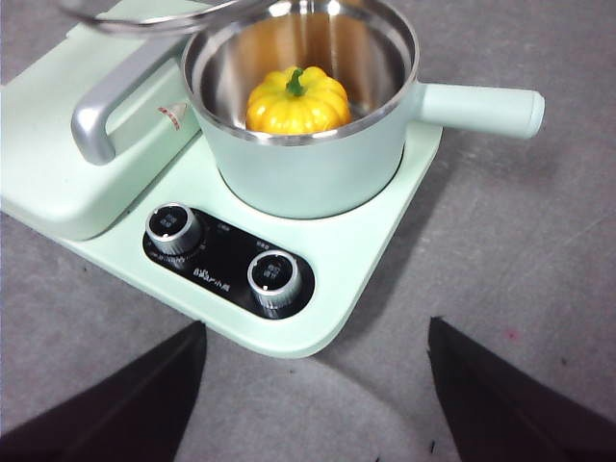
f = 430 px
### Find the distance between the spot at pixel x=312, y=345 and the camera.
Approximately 27.1 centimetres.

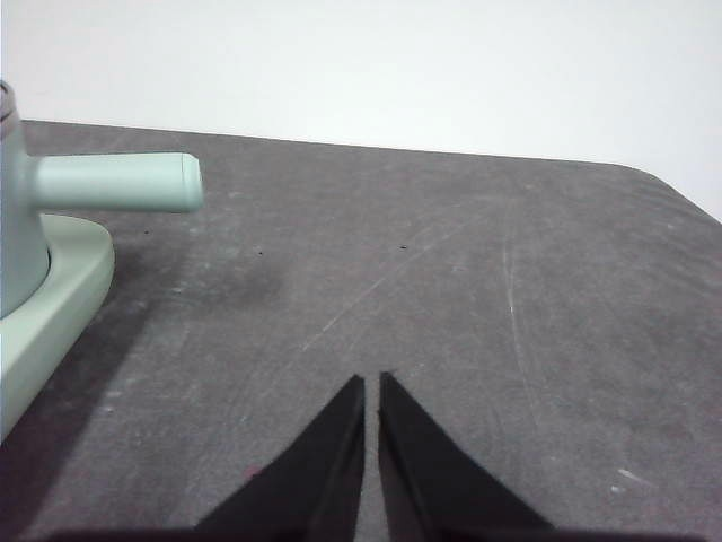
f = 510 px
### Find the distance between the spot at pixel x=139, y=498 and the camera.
Approximately 23.2 centimetres.

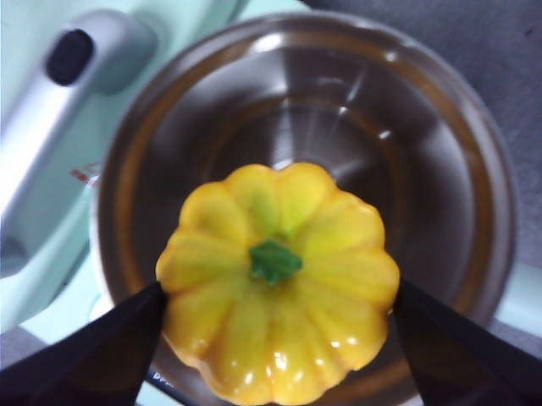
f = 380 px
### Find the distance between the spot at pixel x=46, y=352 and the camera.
Approximately 8.1 centimetres.

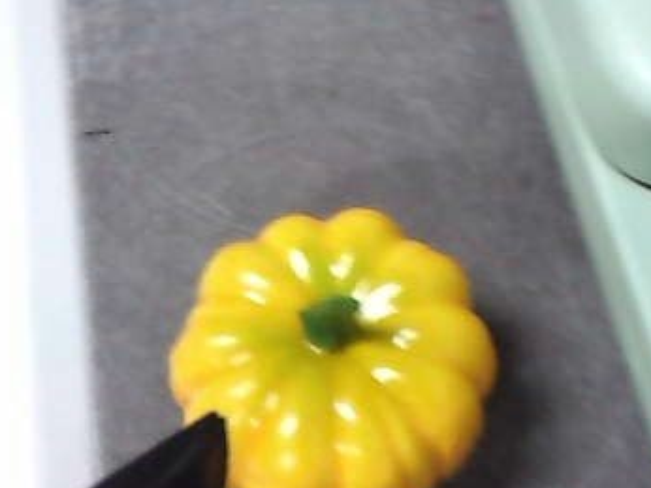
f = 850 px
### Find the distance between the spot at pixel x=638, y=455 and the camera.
Approximately 23.5 centimetres.

